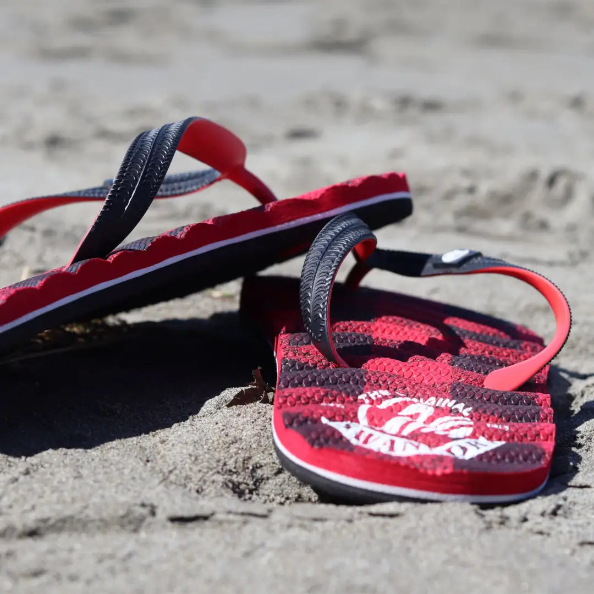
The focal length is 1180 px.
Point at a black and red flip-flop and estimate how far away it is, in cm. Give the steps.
Location: (406, 379)
Edge pixels: (242, 294), (550, 453)
Span in the image = sqrt((550 - 242)^2 + (453 - 294)^2) = 347 px
Physical span: about 11.6 cm
Depth = focal length * physical span / span in the image = 1180 * 11.6 / 347 = 39.4 cm
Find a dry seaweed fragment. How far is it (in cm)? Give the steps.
Location: (254, 392)
Edge pixels: (227, 406), (269, 385)
Span in the image = sqrt((269 - 227)^2 + (406 - 385)^2) = 47 px
Physical span: about 1.7 cm
Depth = focal length * physical span / span in the image = 1180 * 1.7 / 47 = 42.7 cm
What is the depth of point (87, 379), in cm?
43.2
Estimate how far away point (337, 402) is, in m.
0.38
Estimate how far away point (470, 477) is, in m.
0.35
